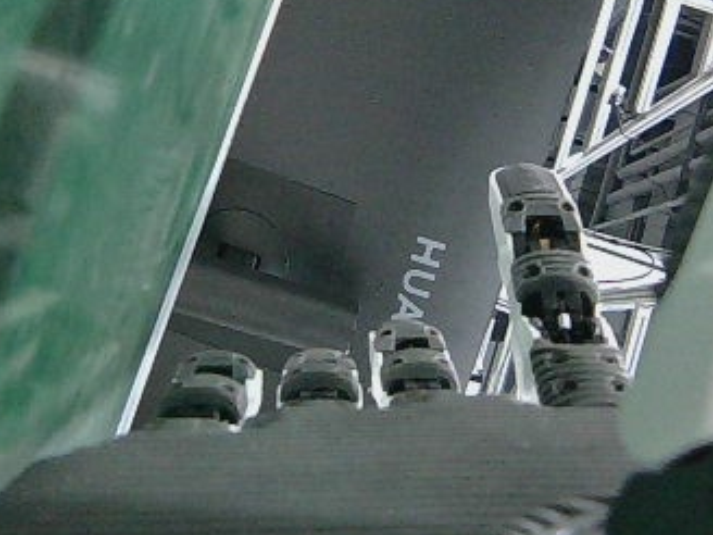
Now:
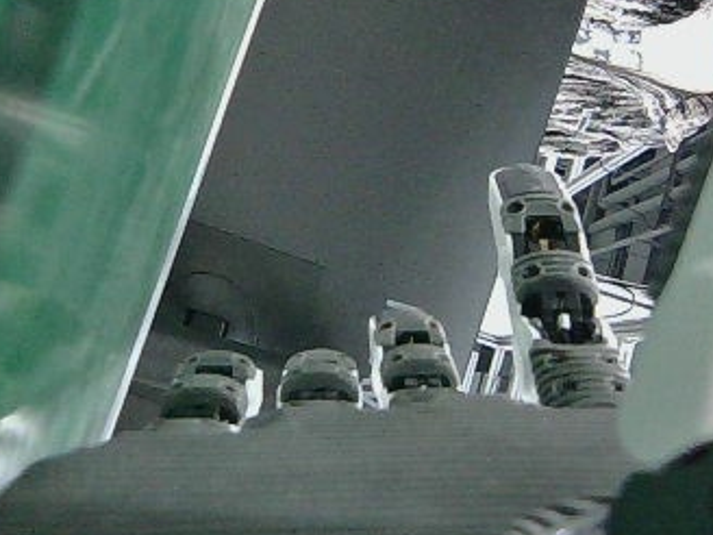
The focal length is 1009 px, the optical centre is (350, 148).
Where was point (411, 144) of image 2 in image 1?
[443, 83]
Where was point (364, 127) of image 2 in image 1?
[396, 66]
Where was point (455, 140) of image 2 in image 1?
[486, 79]
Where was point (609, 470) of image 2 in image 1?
on the gripper
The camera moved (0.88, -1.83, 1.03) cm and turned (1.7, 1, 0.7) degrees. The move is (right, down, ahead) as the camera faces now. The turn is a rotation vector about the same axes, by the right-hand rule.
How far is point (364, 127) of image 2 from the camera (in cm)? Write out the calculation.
In image 1: (396, 66)
Lens distortion: small
Corrected for the turn = (396, 66) rotated by (-1.7, -1, -0.7) degrees = (377, 96)
Parallax in y = 96 - 127 = -31 px
Pixels from centre = 96 - 148 = -52 px
Depth = (focal length * move down - pixels from centre * move ahead) / parallax = (1009 * (-1.83) - (-52) * 1.03) / (-31) = (-1846.47 - (-53.56)) / (-31) = -1792.91 / (-31) = 57.8 cm
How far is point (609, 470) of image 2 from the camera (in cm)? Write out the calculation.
In image 1: it moves with the camera, so can't triangulate
Estimated depth: about 8.9 cm
